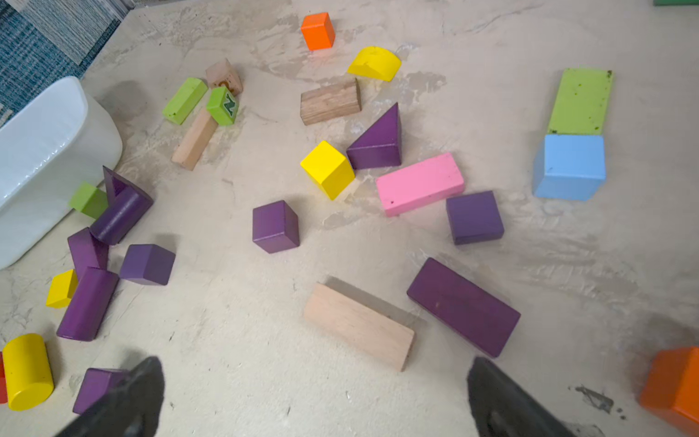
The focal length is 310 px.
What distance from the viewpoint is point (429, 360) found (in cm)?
21.0

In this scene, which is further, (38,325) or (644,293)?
(38,325)

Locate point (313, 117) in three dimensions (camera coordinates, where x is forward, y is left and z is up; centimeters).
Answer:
(30.9, 3.8, 9.6)

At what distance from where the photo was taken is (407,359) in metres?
0.210

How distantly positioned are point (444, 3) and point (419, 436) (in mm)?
368

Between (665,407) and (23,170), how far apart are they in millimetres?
688

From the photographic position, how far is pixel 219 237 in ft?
0.953

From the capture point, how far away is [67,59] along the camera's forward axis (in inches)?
21.47

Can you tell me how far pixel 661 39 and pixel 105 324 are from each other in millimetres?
529

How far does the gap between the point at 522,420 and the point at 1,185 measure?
2.099ft

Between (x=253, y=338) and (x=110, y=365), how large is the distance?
0.483ft

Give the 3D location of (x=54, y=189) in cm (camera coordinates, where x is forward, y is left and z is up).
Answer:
(32.8, 34.8, 3.1)

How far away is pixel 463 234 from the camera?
0.727 ft

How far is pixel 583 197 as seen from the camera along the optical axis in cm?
22.1

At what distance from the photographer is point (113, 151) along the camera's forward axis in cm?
36.2

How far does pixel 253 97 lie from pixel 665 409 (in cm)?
39.1

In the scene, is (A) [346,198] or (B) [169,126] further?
(B) [169,126]

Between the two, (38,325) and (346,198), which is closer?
(346,198)

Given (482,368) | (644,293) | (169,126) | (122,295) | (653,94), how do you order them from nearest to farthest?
(482,368) → (644,293) → (653,94) → (122,295) → (169,126)

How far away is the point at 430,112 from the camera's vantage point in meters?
0.285

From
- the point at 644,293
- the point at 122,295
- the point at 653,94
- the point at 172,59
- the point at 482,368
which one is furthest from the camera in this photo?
the point at 172,59

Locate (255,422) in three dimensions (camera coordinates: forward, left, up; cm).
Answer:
(21.9, 6.7, -13.4)

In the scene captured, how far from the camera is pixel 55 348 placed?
0.945ft
